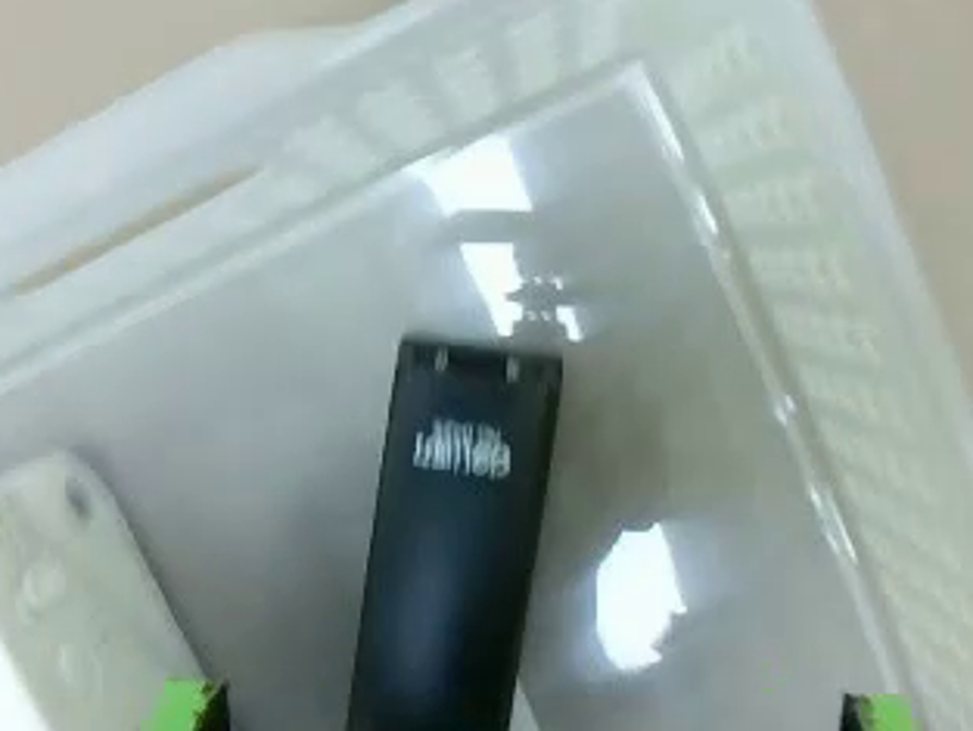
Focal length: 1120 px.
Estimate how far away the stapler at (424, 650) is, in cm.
20.0
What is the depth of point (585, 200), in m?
0.223
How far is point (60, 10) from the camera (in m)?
0.224
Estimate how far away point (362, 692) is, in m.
0.197
